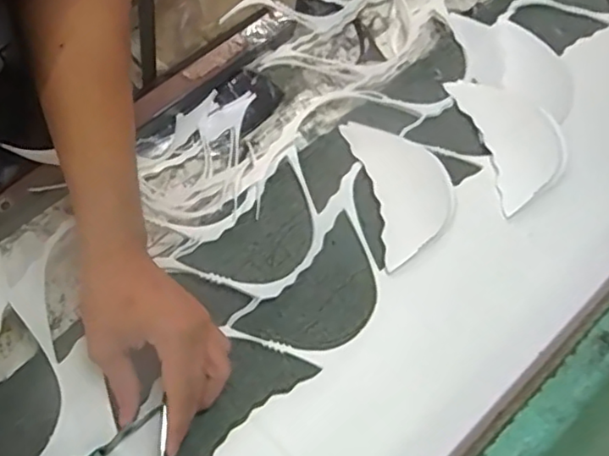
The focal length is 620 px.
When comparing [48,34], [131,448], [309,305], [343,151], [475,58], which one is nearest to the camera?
[48,34]

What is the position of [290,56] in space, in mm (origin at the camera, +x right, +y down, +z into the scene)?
(-16, -169, 608)

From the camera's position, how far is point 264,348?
0.48 m

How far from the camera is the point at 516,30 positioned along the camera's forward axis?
2.107 feet

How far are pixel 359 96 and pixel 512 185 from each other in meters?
0.15

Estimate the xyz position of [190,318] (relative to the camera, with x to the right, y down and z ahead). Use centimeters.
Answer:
(-7.8, 6.1, 41.0)

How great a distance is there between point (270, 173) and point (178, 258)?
0.375ft

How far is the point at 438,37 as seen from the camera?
2.118 ft

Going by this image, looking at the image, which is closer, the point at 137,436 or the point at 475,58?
the point at 137,436

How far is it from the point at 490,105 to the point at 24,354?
46.0 cm

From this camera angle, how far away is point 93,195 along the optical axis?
413 mm

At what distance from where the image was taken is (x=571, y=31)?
0.66 meters

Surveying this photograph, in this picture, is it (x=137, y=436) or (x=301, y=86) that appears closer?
(x=137, y=436)

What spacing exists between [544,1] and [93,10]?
18.84 inches

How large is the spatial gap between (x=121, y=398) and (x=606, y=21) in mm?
595

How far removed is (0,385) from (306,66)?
401 millimetres

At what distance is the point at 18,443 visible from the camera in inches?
16.33

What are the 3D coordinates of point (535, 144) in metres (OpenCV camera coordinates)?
(0.198, -0.074, 0.580)

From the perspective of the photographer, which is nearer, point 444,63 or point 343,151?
point 343,151

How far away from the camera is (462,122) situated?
594 mm

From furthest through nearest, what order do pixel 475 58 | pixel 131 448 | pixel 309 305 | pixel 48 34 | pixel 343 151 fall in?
pixel 475 58
pixel 343 151
pixel 309 305
pixel 131 448
pixel 48 34

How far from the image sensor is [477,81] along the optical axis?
0.61 metres

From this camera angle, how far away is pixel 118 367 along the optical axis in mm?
419
